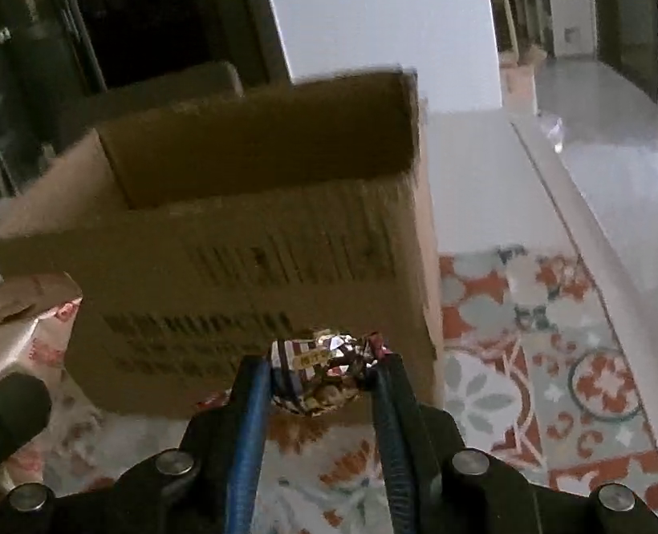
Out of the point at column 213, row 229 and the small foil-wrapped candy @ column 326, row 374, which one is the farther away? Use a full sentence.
In this photo, of the point at column 213, row 229 and the small foil-wrapped candy @ column 326, row 374, the more distant one is the point at column 213, row 229.
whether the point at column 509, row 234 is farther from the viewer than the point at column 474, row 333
yes
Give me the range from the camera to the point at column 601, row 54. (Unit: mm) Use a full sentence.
The depth at the point at column 601, row 54 is 2766mm.
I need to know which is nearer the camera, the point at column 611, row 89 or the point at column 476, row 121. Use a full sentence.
Of the two, the point at column 611, row 89 and the point at column 476, row 121, the one nearest the camera is the point at column 476, row 121.
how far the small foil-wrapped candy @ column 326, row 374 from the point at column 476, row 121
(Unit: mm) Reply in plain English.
Straight-line distance, the small foil-wrapped candy @ column 326, row 374 to the point at column 476, row 121: 516mm.
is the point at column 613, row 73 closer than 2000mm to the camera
no
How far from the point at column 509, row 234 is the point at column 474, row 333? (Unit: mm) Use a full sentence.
Measured point to point, the point at column 474, row 333 and the point at column 509, row 234 are 110mm apart.
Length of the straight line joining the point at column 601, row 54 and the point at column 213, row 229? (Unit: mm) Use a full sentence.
The estimated distance from the point at column 213, row 229 to the point at column 601, row 54 is 3498mm.
